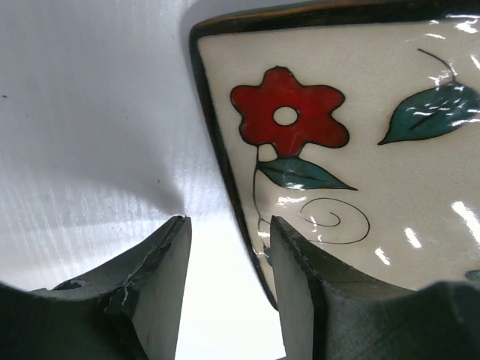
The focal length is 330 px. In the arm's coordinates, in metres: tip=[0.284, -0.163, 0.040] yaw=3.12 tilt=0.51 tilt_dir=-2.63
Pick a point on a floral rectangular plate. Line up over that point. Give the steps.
Floral rectangular plate: at (374, 97)
Spot straight below the gripper: (219, 208)
Error right in the picture ≈ 0.041 m
Error up in the picture ≈ 0.062 m
Picture right, in the arm's axes = (cos(yaw), sin(yaw)) = (cos(3.12), sin(3.12)) = (-1.000, 0.022)
Picture up, in the arm's axes = (-sin(yaw), cos(yaw)) = (-0.022, -1.000)
Move = error right × picture right + error up × picture up = 0.041 × (-1.000, 0.022) + 0.062 × (-0.022, -1.000) = (-0.042, -0.061) m
Target = tip + move = (0.284, -0.163) + (-0.042, -0.061) = (0.242, -0.224) m
Distance to move = √((-0.042)² + (-0.061)²) = 0.074 m
Already lined up (within 0.02 m)? 0.074 ≥ 0.02, so no
